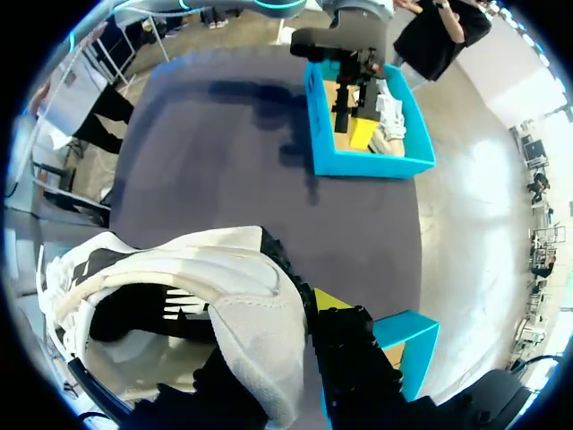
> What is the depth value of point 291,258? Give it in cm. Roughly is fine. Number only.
44
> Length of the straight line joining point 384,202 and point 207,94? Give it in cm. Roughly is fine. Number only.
64
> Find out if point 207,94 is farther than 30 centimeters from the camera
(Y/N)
Y
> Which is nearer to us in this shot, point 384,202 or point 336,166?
point 336,166
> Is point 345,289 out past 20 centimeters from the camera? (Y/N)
Y
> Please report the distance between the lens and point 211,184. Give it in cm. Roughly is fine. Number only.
43
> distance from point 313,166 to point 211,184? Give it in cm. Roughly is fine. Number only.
26
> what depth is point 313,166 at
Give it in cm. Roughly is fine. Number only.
47
